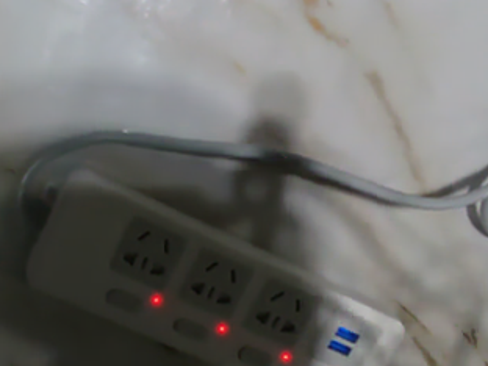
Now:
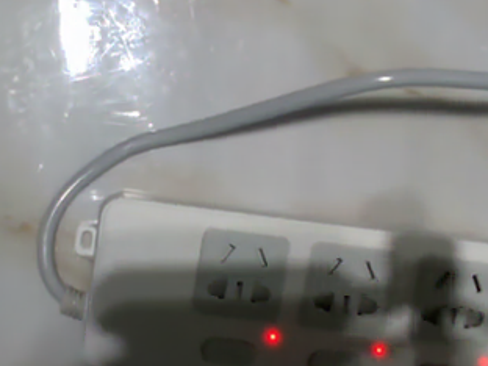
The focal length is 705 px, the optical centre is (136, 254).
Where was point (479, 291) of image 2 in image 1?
[297, 311]
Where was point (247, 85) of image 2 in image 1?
[197, 120]
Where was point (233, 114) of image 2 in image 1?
[180, 140]
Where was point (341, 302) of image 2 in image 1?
[208, 291]
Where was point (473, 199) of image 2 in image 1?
[322, 247]
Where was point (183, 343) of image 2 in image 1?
[95, 286]
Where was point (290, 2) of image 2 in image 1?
[245, 73]
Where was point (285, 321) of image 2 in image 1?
[168, 292]
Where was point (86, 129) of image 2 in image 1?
[75, 114]
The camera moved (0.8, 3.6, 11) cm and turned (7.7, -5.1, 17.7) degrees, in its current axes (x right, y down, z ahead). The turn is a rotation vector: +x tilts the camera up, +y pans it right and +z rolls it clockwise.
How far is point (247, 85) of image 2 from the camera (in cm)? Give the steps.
Match in image 1: (197, 120)
Lens distortion: small
With the camera's turn undone = (197, 120) rotated by (-7.7, 5.1, -17.7) degrees = (229, 192)
Disparity in y = 192 - 85 = 107 px
Pixels from centre = 192 - 254 = -62 px
Depth = (focal length * move down - pixels from centre * move ahead) / disparity = (705 * 3.6 - (-62) * 11) / 107 = (2538 - (-682)) / 107 = 3220 / 107 = 30.1 cm
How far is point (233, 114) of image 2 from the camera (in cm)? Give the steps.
Match in image 1: (180, 140)
Lens distortion: small
With the camera's turn undone = (180, 140) rotated by (-7.7, 5.1, -17.7) degrees = (219, 216)
Disparity in y = 216 - 114 = 102 px
Pixels from centre = 216 - 254 = -38 px
Depth = (focal length * move down - pixels from centre * move ahead) / disparity = (705 * 3.6 - (-38) * 11) / 102 = (2538 - (-418)) / 102 = 2956 / 102 = 29.0 cm
